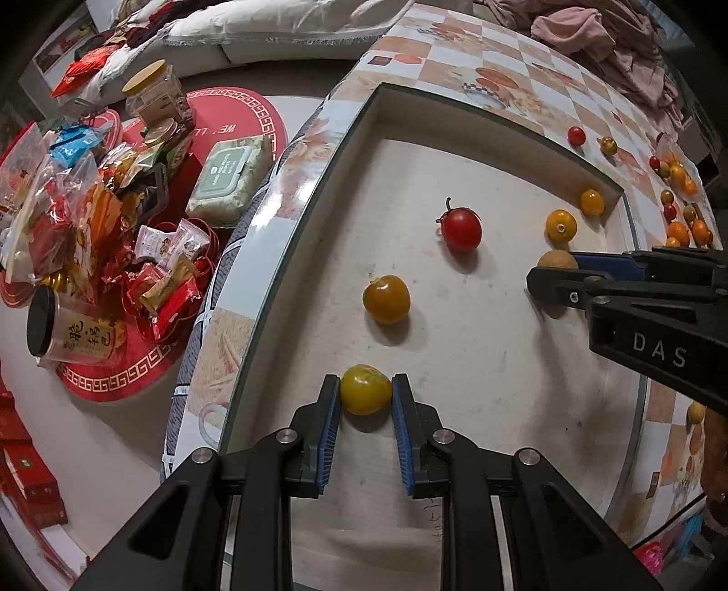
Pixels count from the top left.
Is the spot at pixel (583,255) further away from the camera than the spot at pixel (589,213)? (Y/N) N
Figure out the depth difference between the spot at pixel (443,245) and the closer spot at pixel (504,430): 2.5 cm
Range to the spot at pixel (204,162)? 40.3 cm
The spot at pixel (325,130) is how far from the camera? 17.7 cm
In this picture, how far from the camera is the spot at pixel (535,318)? 14.0 cm
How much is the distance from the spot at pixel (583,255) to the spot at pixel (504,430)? 10.9 cm
